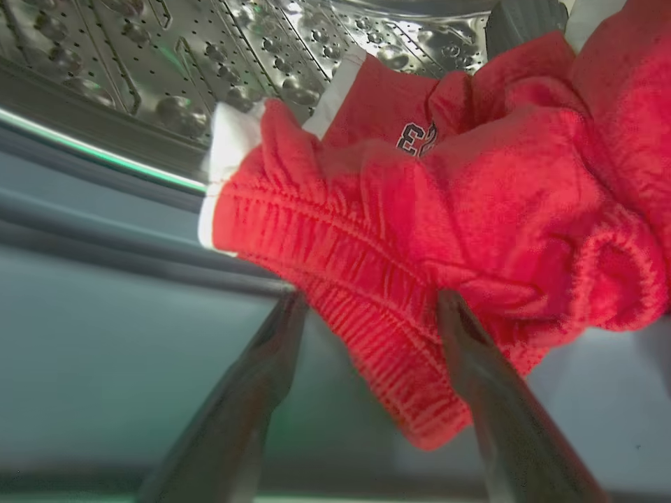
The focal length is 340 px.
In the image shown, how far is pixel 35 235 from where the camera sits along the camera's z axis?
0.104 meters

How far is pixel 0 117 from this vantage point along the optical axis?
0.106 metres

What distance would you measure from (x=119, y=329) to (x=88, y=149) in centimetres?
6.0

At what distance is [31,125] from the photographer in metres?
0.110

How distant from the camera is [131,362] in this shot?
0.106m

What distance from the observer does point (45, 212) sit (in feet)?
0.352

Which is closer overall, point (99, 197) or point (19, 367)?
point (19, 367)

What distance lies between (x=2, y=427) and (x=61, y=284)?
38 mm

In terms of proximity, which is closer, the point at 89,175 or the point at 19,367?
the point at 19,367

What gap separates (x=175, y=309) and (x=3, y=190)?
2.33 inches

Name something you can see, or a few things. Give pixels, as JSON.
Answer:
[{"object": "clothes", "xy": [482, 210]}]

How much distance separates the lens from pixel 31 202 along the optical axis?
106mm

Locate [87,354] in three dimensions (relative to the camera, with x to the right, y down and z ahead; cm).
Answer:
(-7.0, 2.9, 10.2)

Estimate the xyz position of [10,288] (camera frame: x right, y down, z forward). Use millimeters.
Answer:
(-88, 10, 97)

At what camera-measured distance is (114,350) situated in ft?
0.345

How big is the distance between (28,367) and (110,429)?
0.088ft

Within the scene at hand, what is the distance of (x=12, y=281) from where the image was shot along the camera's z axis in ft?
0.321
